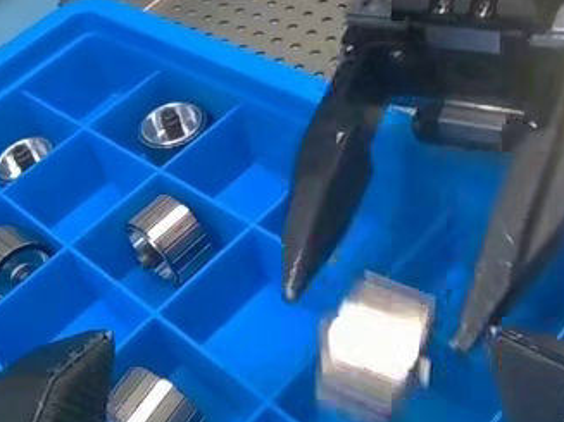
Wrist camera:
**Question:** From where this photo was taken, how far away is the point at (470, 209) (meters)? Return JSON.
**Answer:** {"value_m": 0.249}

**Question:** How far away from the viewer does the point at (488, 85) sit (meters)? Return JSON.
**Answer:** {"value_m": 0.193}

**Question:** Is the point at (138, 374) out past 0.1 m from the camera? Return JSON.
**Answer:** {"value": true}

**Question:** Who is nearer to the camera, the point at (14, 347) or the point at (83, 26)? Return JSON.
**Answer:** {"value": "point at (14, 347)"}

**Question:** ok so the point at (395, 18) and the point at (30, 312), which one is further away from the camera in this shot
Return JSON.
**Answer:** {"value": "point at (30, 312)"}

